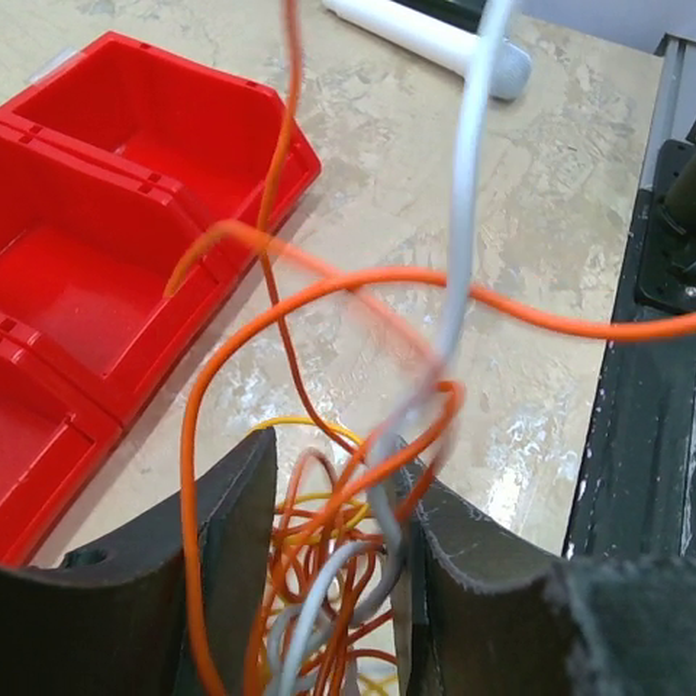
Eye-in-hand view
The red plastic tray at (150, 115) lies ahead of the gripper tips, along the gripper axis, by 0.359 meters.
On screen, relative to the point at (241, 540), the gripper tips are higher.
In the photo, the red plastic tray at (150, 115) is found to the left of the gripper.
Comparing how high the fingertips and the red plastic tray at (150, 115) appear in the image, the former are lower.
